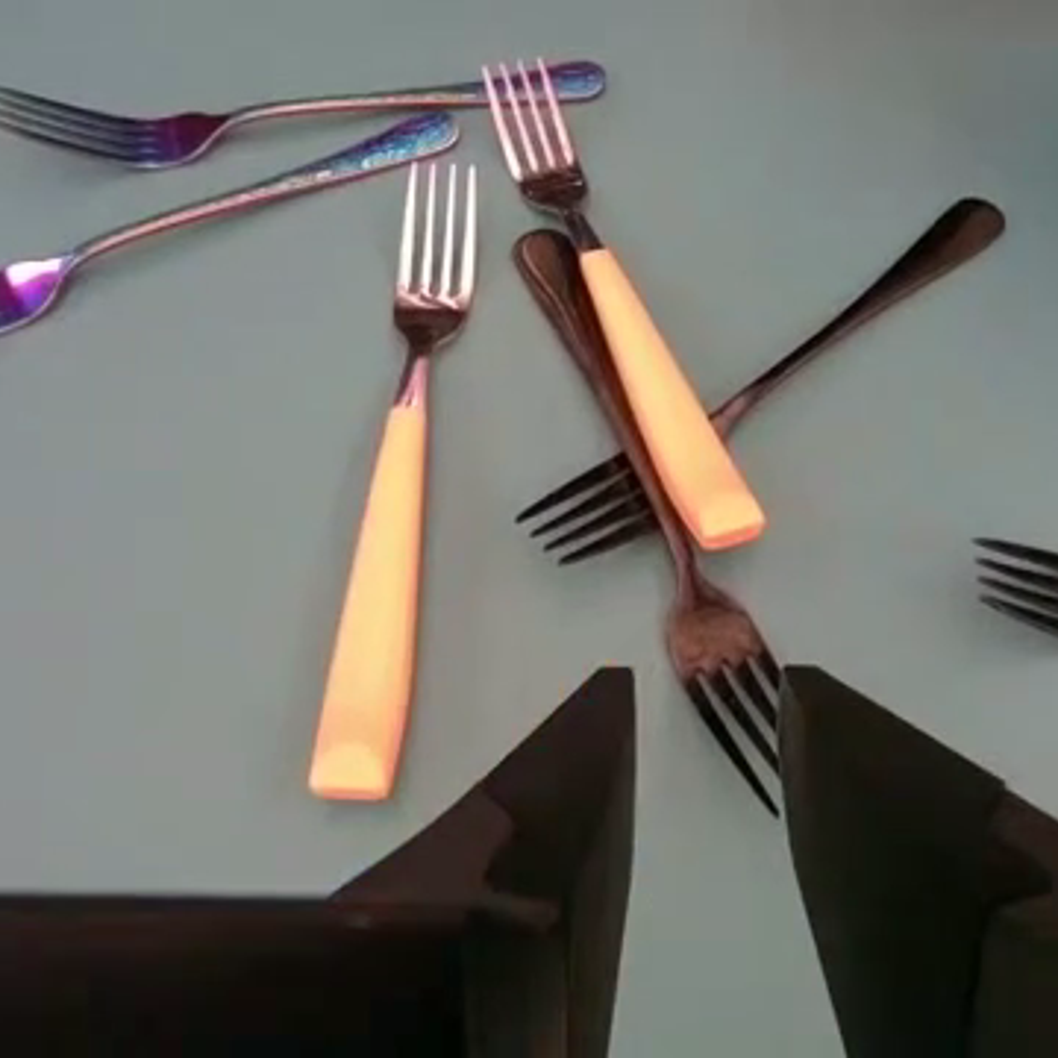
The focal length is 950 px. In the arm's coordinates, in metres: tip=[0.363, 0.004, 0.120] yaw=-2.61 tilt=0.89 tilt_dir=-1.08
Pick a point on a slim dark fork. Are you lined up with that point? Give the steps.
Slim dark fork: pixel (595, 509)
Spot straight below the gripper: (634, 903)
Offset right in the picture ≈ -0.011 m
Offset up in the picture ≈ 0.102 m
Picture right, in the arm's axes = (cos(yaw), sin(yaw)) = (cos(-2.61), sin(-2.61)) = (-0.862, -0.507)
Picture up, in the arm's axes = (-sin(yaw), cos(yaw)) = (0.507, -0.862)
Move = offset right · picture right + offset up · picture up = -0.011 · (-0.862, -0.507) + 0.102 · (0.507, -0.862) = (0.061, -0.082) m
Goal = tip + move = (0.363, 0.004) + (0.061, -0.082) = (0.424, -0.078) m
Distance to move = √(0.061² + (-0.082)²) = 0.102 m
Lined up (within 0.02 m)? 0.102 ≥ 0.02, so no
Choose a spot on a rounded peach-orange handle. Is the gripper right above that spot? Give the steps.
Rounded peach-orange handle: pixel (700, 474)
Spot straight below the gripper: (634, 903)
Offset right in the picture ≈ 0.018 m
Offset up in the picture ≈ 0.105 m
Picture right, in the arm's axes = (cos(yaw), sin(yaw)) = (cos(-2.61), sin(-2.61)) = (-0.862, -0.507)
Picture up, in the arm's axes = (-sin(yaw), cos(yaw)) = (0.507, -0.862)
Move = offset right · picture right + offset up · picture up = 0.018 · (-0.862, -0.507) + 0.105 · (0.507, -0.862) = (0.038, -0.100) m
Goal = tip + move = (0.363, 0.004) + (0.038, -0.100) = (0.401, -0.096) m
Distance to move = √(0.038² + (-0.100)²) = 0.107 m
Lined up (within 0.02 m)? 0.107 ≥ 0.02, so no
